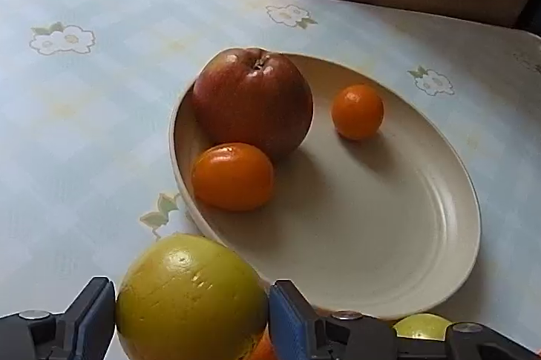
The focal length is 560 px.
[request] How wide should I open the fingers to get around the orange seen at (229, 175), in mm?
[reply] 42 mm
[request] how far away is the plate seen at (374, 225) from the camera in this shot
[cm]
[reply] 31.4 cm
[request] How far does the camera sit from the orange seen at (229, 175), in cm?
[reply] 27.9 cm
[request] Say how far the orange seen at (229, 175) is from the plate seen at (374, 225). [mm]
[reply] 101 mm
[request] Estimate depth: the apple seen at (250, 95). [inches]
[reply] 11.5 in
